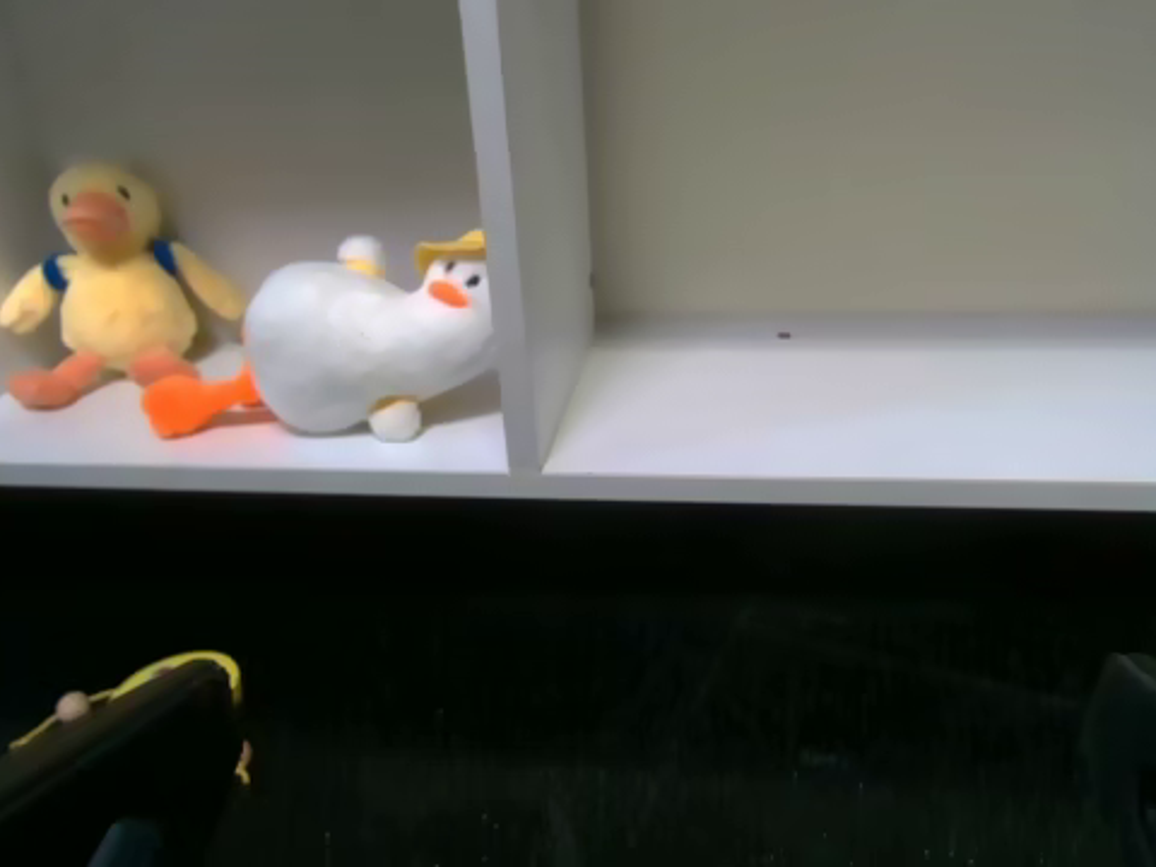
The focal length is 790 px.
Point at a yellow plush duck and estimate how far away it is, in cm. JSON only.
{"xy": [111, 280], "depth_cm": 41.4}
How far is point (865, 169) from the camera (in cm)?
44.7
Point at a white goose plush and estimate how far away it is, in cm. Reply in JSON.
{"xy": [362, 348], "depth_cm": 33.1}
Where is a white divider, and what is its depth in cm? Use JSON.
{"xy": [550, 335], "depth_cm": 34.2}
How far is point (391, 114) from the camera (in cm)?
43.1
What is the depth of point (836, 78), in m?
0.426
